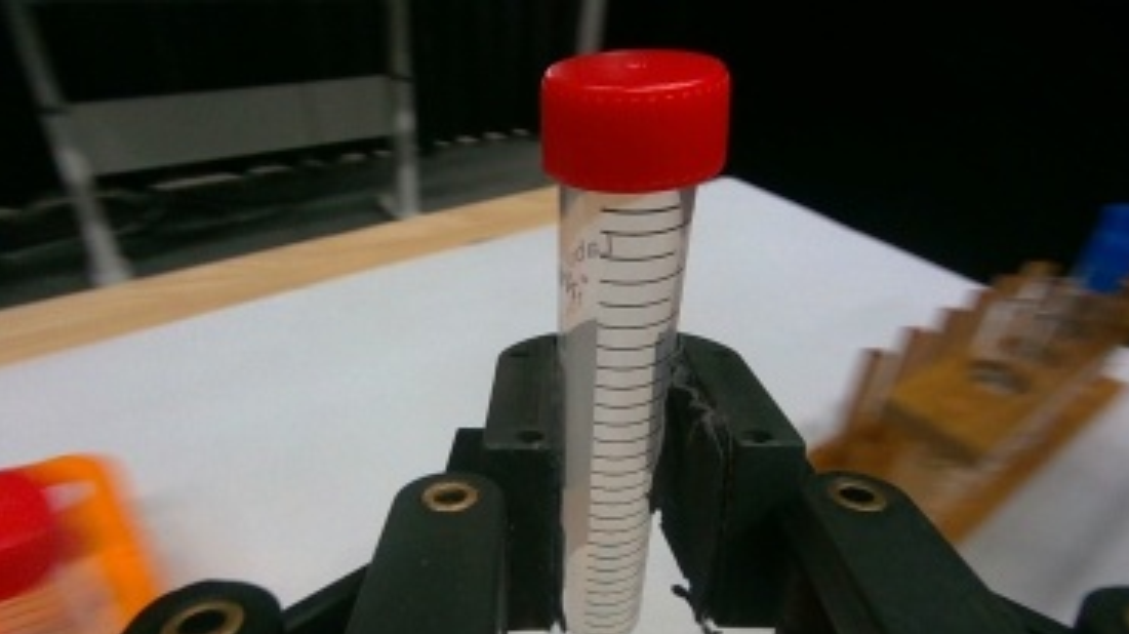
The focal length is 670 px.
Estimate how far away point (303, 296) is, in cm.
39.7
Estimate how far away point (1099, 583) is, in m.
0.27
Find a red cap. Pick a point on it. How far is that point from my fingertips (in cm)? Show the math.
Where the fingertips would meet: pixel (607, 415), depth ~ 11.4 cm
Red cap: pixel (635, 103), depth ~ 5.8 cm
Ahead = object depth - fingertip depth = 5.8 - 11.4 = -5.6 cm
Right of the fingertips ~ -0.2 cm
Down from the fingertips ~ -3.1 cm
Straight-line distance = sqrt(ahead**2 + right**2 + down**2) = sqrt((-5.6)**2 + (-0.2)**2 + (-3.1)**2) = 6.4 cm
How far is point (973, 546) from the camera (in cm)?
28.0
